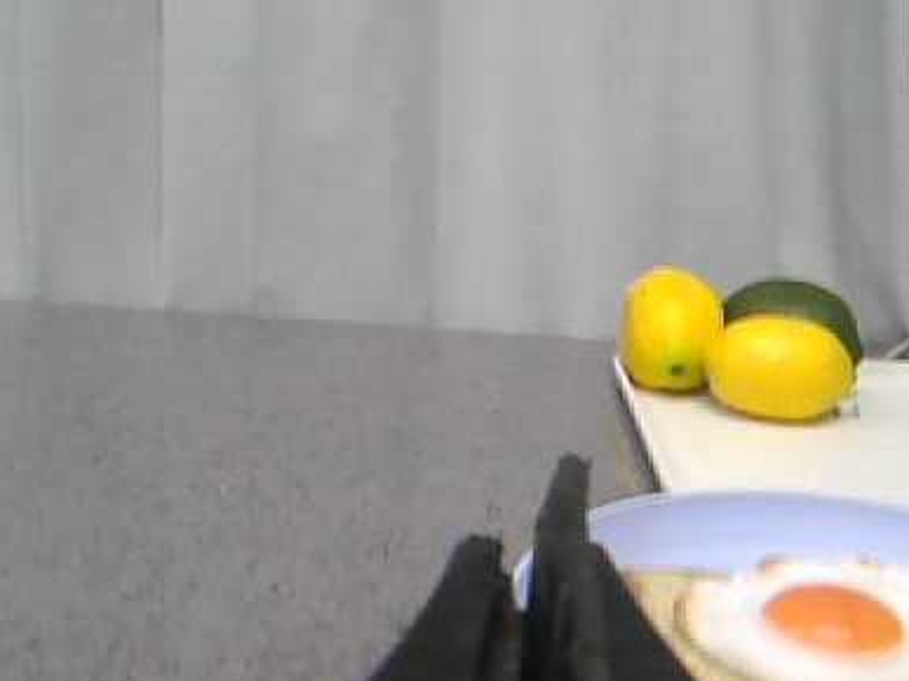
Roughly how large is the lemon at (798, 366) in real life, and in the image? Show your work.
Real span ≈ 7.9 cm
Edge pixels: (708, 366), (853, 366)
Span in pixels = 853 − 708 = 145 px
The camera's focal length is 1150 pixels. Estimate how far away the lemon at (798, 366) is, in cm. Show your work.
Distance = focal length × real span ÷ span in pixels = 1150 × 7.9 ÷ 145 = 62.7 cm
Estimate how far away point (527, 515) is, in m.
0.494
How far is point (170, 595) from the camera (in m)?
0.402
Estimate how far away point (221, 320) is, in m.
0.794
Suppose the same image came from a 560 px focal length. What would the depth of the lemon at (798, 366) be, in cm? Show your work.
Distance = focal length × real span ÷ span in pixels = 560 × 7.9 ÷ 145 = 30.5 cm
